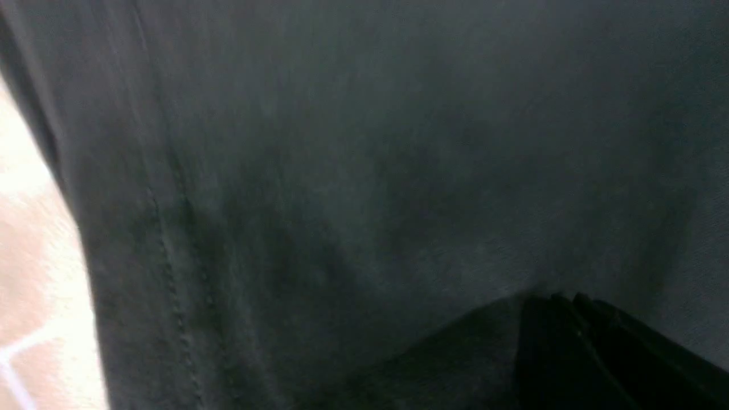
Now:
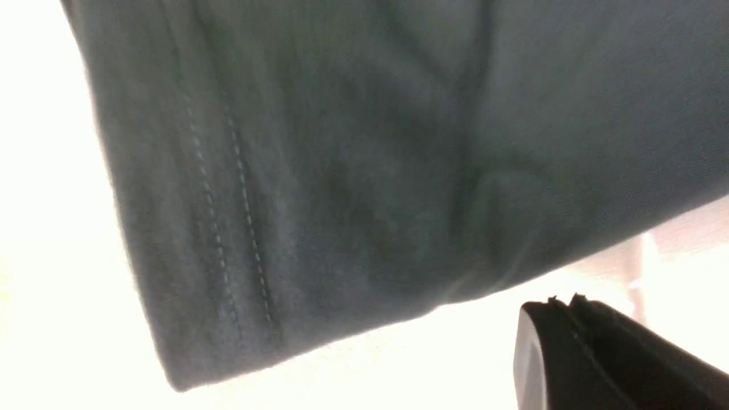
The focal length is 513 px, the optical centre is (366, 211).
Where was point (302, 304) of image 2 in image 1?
out of view
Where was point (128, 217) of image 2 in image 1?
out of view
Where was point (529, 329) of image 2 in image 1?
on the gripper
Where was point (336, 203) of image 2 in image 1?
out of view
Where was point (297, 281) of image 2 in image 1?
out of view
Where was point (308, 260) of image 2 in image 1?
out of view
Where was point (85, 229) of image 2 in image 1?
out of view
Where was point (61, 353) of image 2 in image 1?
out of view
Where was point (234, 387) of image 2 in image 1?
out of view
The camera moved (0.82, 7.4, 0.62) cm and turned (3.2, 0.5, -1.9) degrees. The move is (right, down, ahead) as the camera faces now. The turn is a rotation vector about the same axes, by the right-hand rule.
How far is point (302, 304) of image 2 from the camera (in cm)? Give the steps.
Same point in image 1: out of view, so can't triangulate
Depth ≈ 14.1 cm
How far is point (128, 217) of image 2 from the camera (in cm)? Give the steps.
Same point in image 1: out of view, so can't triangulate
Depth ≈ 13.0 cm
